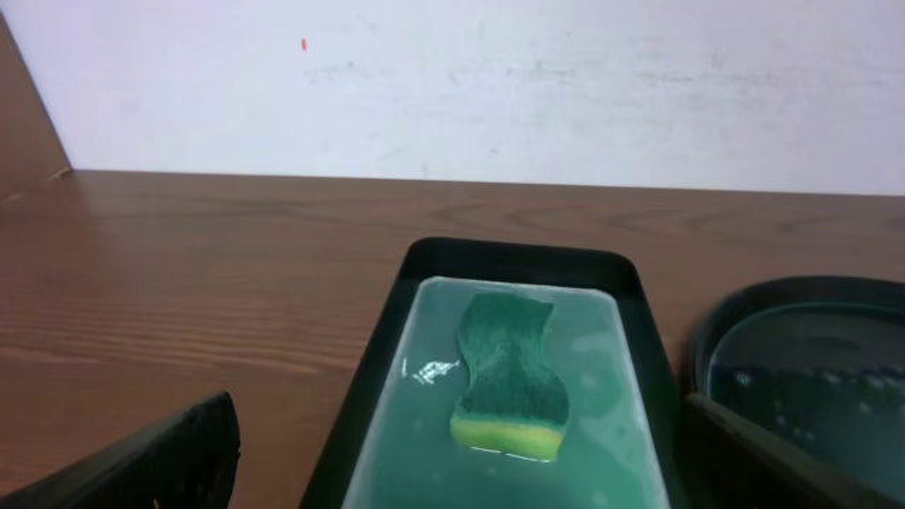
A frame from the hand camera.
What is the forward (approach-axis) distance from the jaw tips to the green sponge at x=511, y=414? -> Approx. 12.2 centimetres.
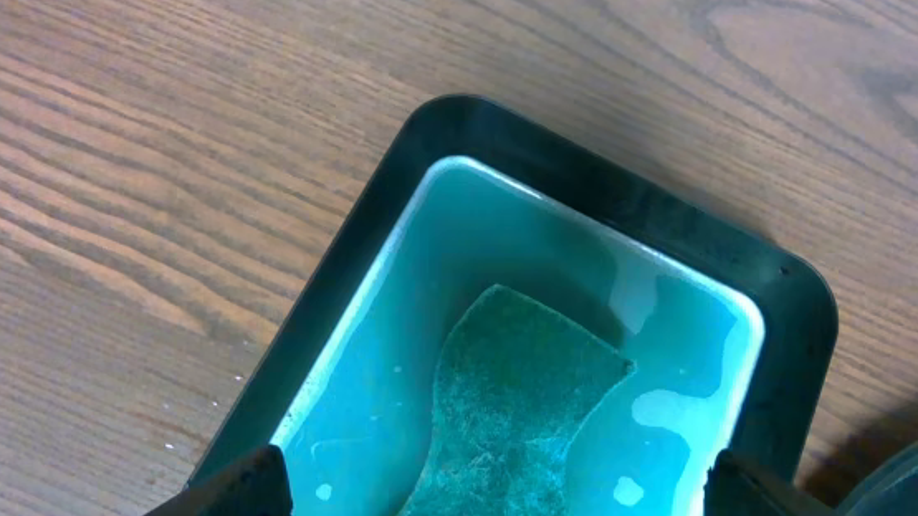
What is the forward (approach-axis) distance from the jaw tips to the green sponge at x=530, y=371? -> Approx. 9.4 centimetres.
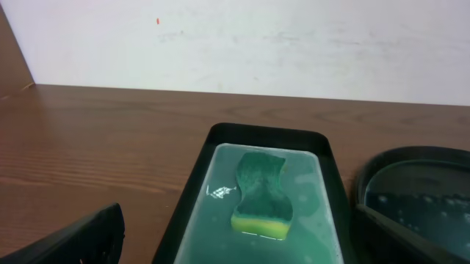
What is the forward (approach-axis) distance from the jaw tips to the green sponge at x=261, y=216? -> Approx. 12.1 centimetres.
